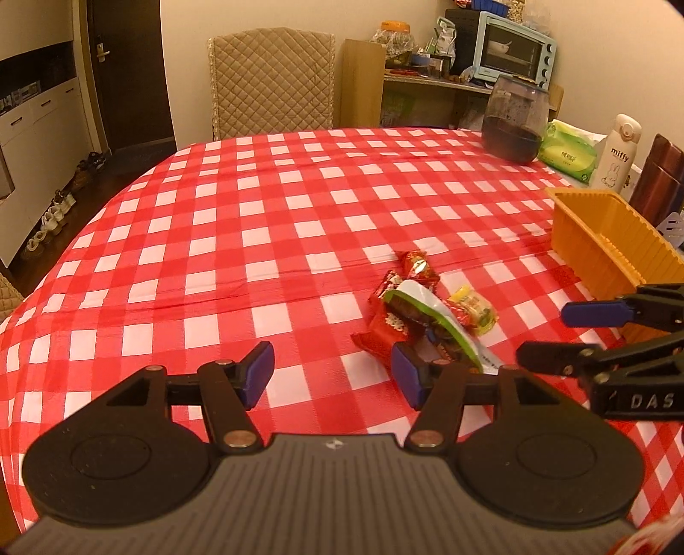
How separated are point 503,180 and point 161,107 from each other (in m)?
2.84

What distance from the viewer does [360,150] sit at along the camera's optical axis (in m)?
0.48

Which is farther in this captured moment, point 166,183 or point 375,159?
point 375,159

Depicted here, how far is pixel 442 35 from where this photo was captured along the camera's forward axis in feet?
3.20

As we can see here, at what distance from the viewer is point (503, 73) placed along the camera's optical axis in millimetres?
970

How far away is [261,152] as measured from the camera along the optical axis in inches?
18.33

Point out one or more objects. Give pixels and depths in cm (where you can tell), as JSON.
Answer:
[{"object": "green tissue pack", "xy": [568, 152], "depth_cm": 50.4}, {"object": "white Miffy bottle", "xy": [616, 154]}, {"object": "orange tray", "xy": [599, 243], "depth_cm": 22.8}, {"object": "quilted chair", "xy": [271, 81], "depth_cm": 92.3}, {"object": "dark glass jar", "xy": [515, 124]}, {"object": "yellow packet", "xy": [475, 309], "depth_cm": 23.9}]

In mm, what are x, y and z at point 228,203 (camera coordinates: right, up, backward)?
(-122, 77, -354)

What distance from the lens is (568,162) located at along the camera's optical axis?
0.51 meters

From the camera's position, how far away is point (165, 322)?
8.92 inches

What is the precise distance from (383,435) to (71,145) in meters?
2.93

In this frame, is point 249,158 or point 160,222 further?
point 249,158

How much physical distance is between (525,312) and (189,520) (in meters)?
0.29

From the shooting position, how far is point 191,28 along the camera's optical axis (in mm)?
869

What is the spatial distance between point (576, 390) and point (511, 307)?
0.324ft

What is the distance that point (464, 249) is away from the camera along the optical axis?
306 millimetres

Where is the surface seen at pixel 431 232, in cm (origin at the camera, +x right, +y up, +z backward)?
(10.5, 3.9, -32.7)

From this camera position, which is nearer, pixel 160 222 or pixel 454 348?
pixel 454 348
